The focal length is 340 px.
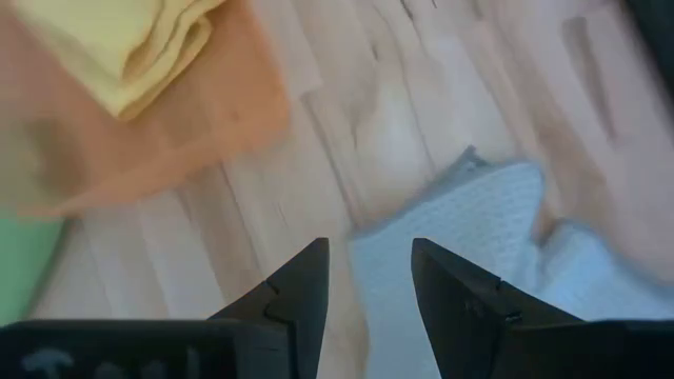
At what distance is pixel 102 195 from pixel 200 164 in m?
0.07

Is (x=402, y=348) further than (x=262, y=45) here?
No

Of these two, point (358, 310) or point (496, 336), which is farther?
point (358, 310)

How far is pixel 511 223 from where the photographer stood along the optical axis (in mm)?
219

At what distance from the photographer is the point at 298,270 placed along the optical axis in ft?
0.26

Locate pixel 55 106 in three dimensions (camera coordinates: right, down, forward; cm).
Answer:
(-23.0, -6.9, 27.4)

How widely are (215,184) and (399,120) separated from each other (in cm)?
15.0

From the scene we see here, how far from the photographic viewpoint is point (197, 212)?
0.26 m

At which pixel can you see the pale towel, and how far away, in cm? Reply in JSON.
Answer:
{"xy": [462, 242], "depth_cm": 22.6}

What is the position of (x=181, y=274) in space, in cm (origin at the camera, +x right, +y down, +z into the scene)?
(-12.1, 6.4, 26.2)

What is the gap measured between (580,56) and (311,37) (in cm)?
20.3

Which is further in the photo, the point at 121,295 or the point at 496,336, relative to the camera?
the point at 121,295

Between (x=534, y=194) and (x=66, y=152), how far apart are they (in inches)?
13.90

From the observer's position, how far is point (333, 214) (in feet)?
0.85

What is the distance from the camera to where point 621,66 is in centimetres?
24.9

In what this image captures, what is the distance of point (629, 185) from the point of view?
0.804 ft

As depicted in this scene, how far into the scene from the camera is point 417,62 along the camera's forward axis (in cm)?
25.9

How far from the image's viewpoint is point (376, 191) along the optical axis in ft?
0.84
